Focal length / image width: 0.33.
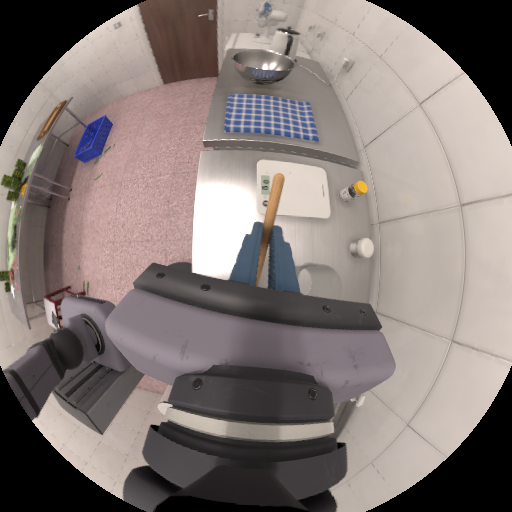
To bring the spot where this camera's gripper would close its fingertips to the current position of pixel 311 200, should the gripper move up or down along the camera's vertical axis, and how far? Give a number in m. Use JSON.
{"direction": "up", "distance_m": 0.130}

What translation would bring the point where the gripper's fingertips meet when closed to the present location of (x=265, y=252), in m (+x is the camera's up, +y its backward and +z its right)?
(-0.025, -0.004, -0.001)

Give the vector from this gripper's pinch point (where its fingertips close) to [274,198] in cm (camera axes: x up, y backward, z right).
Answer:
(3.3, 3.2, 0.7)

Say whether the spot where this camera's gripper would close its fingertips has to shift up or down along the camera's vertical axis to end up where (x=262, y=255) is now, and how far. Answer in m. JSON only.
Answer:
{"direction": "down", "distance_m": 0.028}

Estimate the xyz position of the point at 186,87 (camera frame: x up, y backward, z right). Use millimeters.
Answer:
(2147, -1222, -886)

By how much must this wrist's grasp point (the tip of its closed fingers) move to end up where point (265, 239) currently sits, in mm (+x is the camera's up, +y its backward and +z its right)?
(-9, 7, -2)

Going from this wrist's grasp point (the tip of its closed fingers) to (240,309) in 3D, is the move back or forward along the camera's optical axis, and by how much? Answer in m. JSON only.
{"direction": "back", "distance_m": 0.140}

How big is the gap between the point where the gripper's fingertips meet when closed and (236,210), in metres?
0.259

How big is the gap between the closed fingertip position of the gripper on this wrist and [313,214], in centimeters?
29.5

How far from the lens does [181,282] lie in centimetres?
7.2

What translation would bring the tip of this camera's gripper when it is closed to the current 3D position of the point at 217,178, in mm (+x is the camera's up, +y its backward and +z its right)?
(190, -226, -122)

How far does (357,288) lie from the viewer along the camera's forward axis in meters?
0.482

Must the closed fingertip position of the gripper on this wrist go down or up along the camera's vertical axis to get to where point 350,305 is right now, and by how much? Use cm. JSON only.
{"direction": "down", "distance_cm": 5.6}

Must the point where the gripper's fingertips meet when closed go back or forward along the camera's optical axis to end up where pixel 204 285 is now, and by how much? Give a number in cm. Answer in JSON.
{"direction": "back", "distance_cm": 13.3}

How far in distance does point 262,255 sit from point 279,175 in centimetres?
9.9

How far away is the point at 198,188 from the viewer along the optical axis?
426mm

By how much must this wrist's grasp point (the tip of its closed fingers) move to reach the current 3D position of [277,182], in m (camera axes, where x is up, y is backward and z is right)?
(0.048, 0.042, 0.010)

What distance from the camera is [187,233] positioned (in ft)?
4.127
